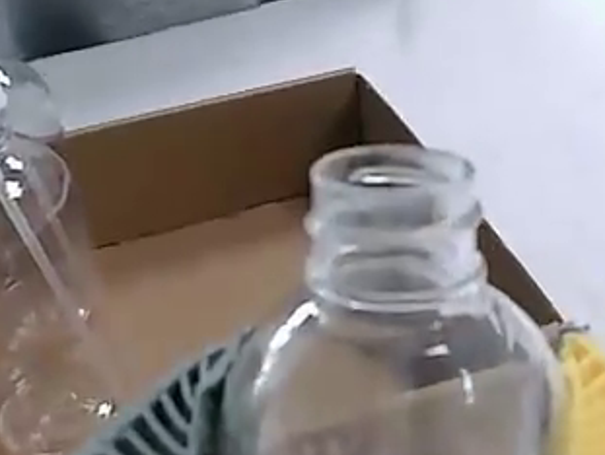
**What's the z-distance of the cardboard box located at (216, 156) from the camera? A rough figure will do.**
about 33 cm

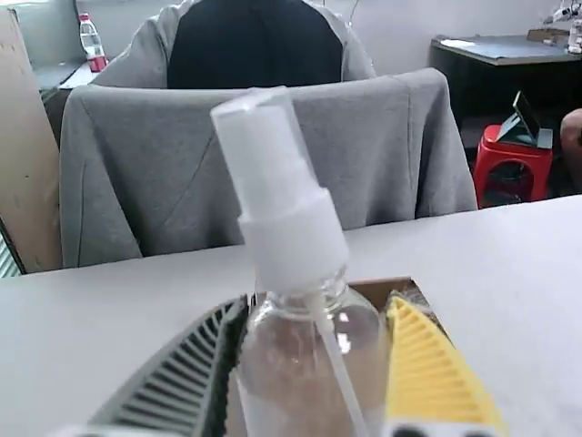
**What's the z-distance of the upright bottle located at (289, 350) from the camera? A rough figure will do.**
about 13 cm

